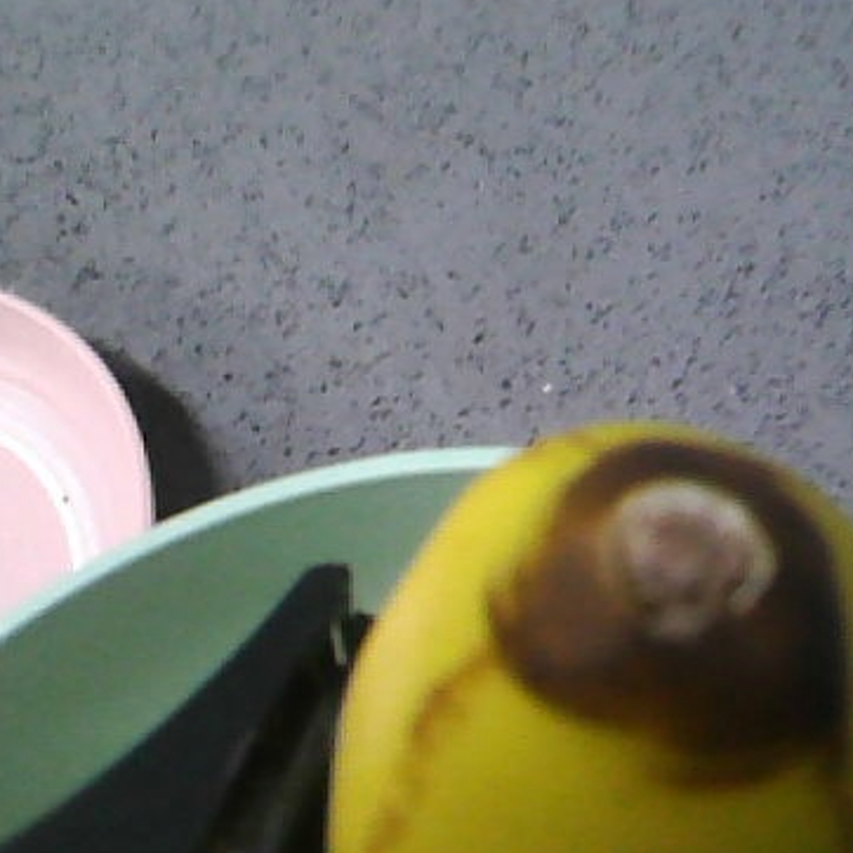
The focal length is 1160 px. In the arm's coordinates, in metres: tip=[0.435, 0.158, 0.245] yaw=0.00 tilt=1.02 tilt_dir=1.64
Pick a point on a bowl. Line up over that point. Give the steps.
Bowl: at (57, 691)
Going straight down, the gripper lands at: (569, 647)
Offset right in the picture ≈ -0.078 m
Offset up in the picture ≈ 0.015 m (measured in the arm's xy plane; from this camera angle, the point appears below the landing spot)
Picture right, in the arm's axes = (cos(yaw), sin(yaw)) = (cos(0.00), sin(0.00)) = (1.000, 0.000)
Picture up, in the arm's axes = (-sin(yaw), cos(yaw)) = (0.000, 1.000)
Move = offset right × picture right + offset up × picture up = -0.078 × (1.000, 0.000) + 0.015 × (0.000, 1.000) = (-0.078, 0.015) m
Goal = tip + move = (0.435, 0.158) + (-0.078, 0.015) = (0.357, 0.173) m
Distance to move = √((-0.078)² + 0.015²) = 0.079 m
Lined up before the move (within 0.02 m)? 0.079 ≥ 0.02, so no
